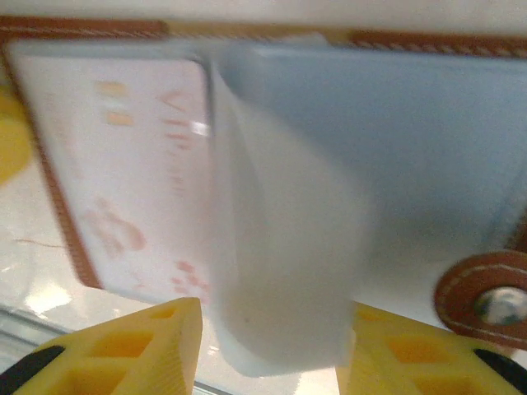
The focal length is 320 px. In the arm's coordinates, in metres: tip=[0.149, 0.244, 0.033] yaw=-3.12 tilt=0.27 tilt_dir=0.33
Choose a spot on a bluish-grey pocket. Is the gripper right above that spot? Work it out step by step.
Bluish-grey pocket: at (395, 123)
Where the gripper would land: (268, 307)
Gap right in the picture ≈ 0.026 m
Gap up in the picture ≈ 0.054 m
Picture right, in the arm's axes = (cos(yaw), sin(yaw)) = (cos(-3.12), sin(-3.12)) = (-1.000, -0.022)
Picture up, in the arm's axes = (-sin(yaw), cos(yaw)) = (0.022, -1.000)
Move = gap right · picture right + gap up · picture up = 0.026 · (-1.000, -0.022) + 0.054 · (0.022, -1.000) = (-0.025, -0.055) m
Target = tip + move = (0.149, 0.244) + (-0.025, -0.055) = (0.124, 0.189) m
Distance to move = √((-0.025)² + (-0.055)²) = 0.060 m
Lined up (within 0.02 m)? 0.060 ≥ 0.02, so no
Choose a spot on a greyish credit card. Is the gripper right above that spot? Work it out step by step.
Greyish credit card: at (280, 271)
Where the gripper would land: (268, 307)
Gap right in the picture ≈ 0.003 m
Gap up in the picture ≈ 0.014 m
Picture right, in the arm's axes = (cos(yaw), sin(yaw)) = (cos(-3.12), sin(-3.12)) = (-1.000, -0.022)
Picture up, in the arm's axes = (-sin(yaw), cos(yaw)) = (0.022, -1.000)
Move = gap right · picture right + gap up · picture up = 0.003 · (-1.000, -0.022) + 0.014 · (0.022, -1.000) = (-0.003, -0.014) m
Target = tip + move = (0.149, 0.244) + (-0.003, -0.014) = (0.146, 0.230) m
Distance to move = √((-0.003)² + (-0.014)²) = 0.014 m
Lined up (within 0.02 m)? 0.014 < 0.02, so yes
